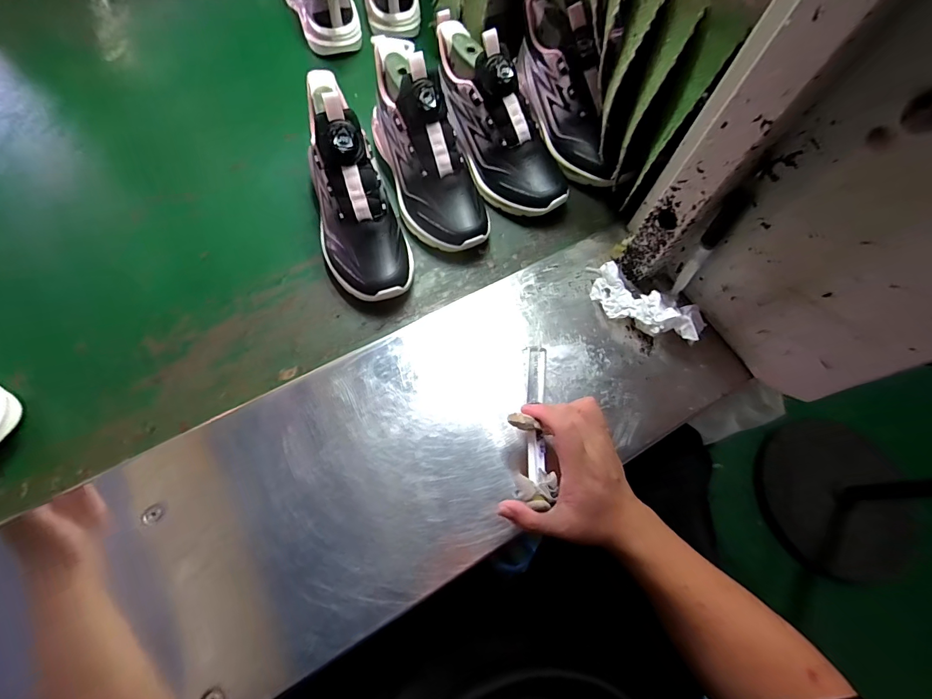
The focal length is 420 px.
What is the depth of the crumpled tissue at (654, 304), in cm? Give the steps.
Edges: (586, 268), (702, 331)
Real span ~ 14.7 cm
Span in the image = sqrt((702 - 586)**2 + (331 - 268)**2) = 132 px
Distance from the camera = focal length * real span / span in the image = 420 * 14.7 / 132 = 46.8 cm
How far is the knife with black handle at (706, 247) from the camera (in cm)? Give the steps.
Edges: (748, 188), (670, 293)
Real span ~ 13.3 cm
Span in the image = sqrt((748 - 670)**2 + (293 - 188)**2) = 131 px
Distance from the camera = focal length * real span / span in the image = 420 * 13.3 / 131 = 42.6 cm
